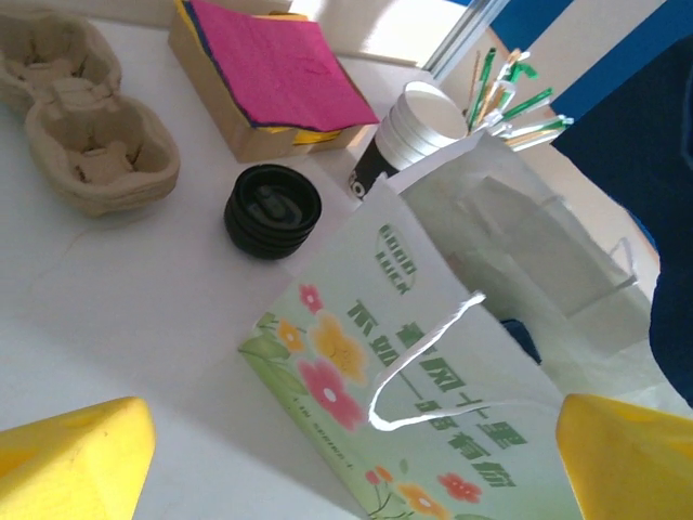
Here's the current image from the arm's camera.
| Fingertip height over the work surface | 292mm |
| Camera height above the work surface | 376mm |
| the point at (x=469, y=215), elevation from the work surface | 212mm |
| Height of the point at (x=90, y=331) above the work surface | 0mm |
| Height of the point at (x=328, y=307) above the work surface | 163mm |
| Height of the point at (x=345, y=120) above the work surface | 63mm |
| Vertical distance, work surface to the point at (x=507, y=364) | 251mm |
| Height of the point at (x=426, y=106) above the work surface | 158mm |
